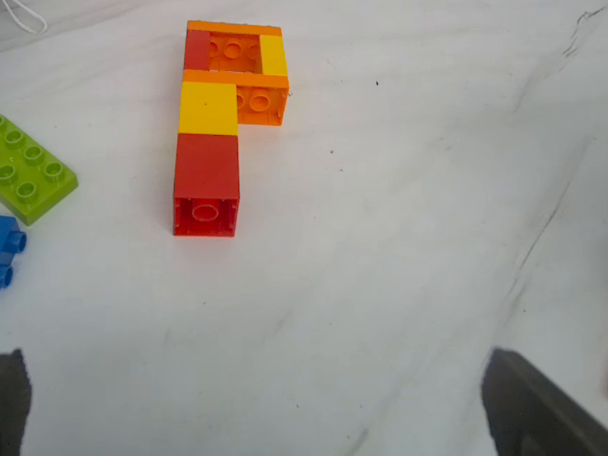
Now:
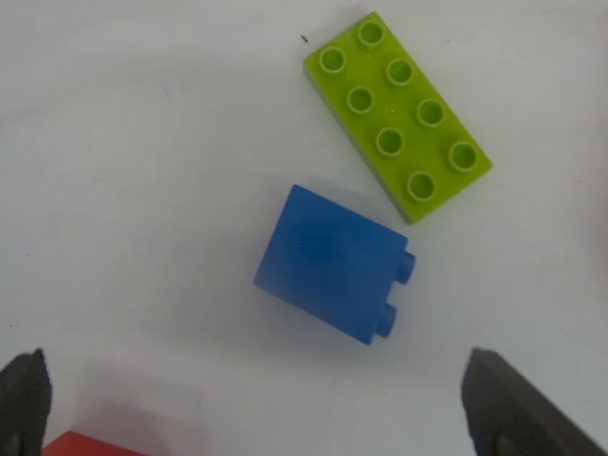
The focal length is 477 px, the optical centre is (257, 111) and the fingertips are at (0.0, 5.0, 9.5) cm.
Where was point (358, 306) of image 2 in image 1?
out of view
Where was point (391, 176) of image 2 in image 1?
[6, 191]
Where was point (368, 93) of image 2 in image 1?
out of view
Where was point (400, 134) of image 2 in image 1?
[12, 166]
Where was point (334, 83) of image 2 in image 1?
out of view
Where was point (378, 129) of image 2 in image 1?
out of view
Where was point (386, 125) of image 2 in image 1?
[2, 164]
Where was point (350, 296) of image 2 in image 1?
out of view
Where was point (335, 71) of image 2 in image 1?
out of view
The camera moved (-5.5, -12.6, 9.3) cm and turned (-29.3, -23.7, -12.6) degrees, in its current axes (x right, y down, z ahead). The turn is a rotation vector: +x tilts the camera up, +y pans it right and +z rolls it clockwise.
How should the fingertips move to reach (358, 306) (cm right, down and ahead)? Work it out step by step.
Same point in image 1: out of view, so can't triangulate
Estimated depth ≈ 14.0 cm
Right of the camera ≈ 3.0 cm
Down from the camera ≈ 5.3 cm
From the fingertips = (right, down, depth) − fingertips = (3.0, 5.3, 14.0) − (0.0, 5.0, 9.5) = (3.0, 0.3, 4.5) cm
Between the fingers? no
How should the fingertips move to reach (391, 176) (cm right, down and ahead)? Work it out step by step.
Same point in image 1: (6, 191)
Lens distortion: small
Without the rotation = (6, 191) rotated by (29.3, 23.7, 12.6) degrees = (233, -91)
Parallax in y = -91 − 176 = -267 px
Pixels from centre = -91 − 111 = -202 px
Depth = (focal length × move down − pixels from centre × move ahead) / parallax = (477 × (-12.6) − (-202) × 9.3) / (-267) = (-6010.2 − (-1878.6)) / (-267) = -4131.6 / (-267) = 15.5 cm
Right of the camera = (x − centre x) × depth / focal length = (391 − 257) × 15.5 / 477 = 4.4 cm
Down from the camera = (y − centre y) × depth / focal length = (176 − 111) × 15.5 / 477 = 2.1 cm
From the fingertips = (right, down, depth) − fingertips = (4.4, 2.1, 15.5) − (0.0, 5.0, 9.5) = (4.4, -2.9, 6.0) cm
Between the fingers? no
